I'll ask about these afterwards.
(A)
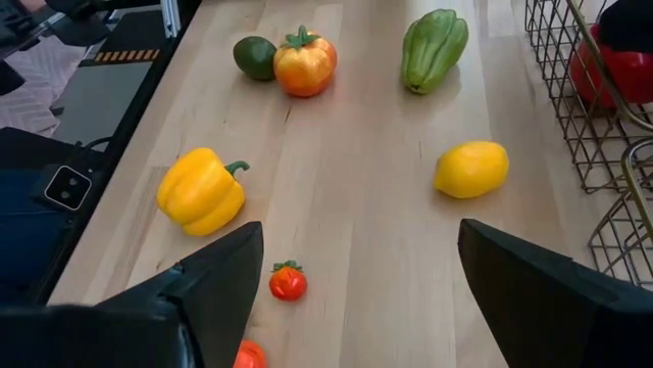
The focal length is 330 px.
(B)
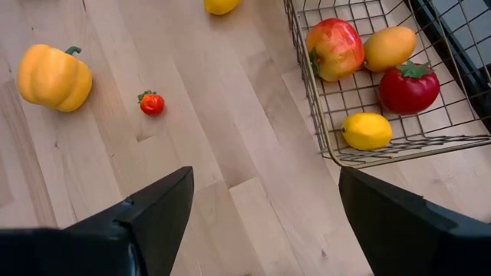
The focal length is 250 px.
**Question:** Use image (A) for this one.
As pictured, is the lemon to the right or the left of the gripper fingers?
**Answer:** right

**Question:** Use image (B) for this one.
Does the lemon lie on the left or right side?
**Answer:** right

